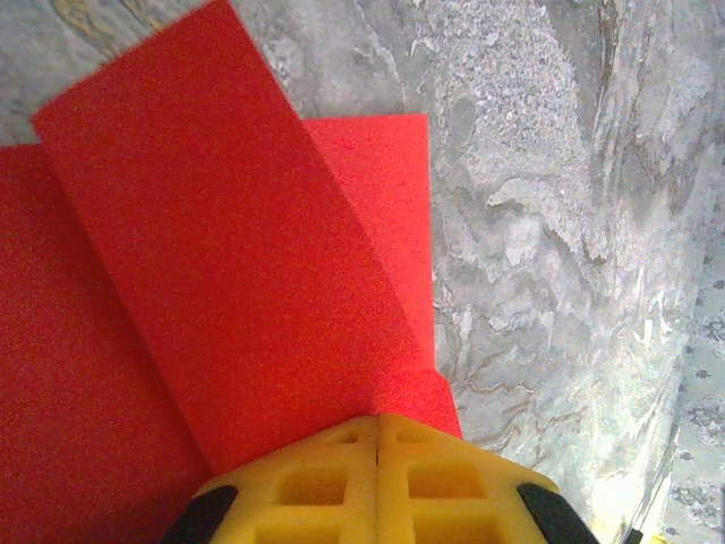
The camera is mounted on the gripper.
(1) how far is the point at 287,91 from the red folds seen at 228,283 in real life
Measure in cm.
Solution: Around 3.1 cm.
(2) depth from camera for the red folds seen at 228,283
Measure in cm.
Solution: Around 6.2 cm.
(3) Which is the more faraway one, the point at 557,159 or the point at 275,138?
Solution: The point at 557,159.
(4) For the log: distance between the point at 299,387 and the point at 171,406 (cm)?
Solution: Around 1.9 cm.
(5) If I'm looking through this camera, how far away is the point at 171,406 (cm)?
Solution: Around 6.4 cm.
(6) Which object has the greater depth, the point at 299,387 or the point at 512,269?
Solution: The point at 512,269.
